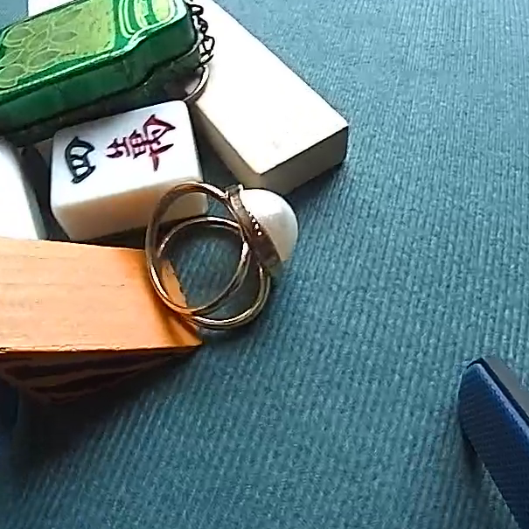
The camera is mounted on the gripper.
**Question:** If a marble started at the white block located at (114, 167) and rolled straight toward the right edge of the photo, would it cross the photo's centre line?
**Answer:** yes

**Question:** Would the white block located at (114, 167) get closer to the centre if the camera's view shifted left?
**Answer:** yes

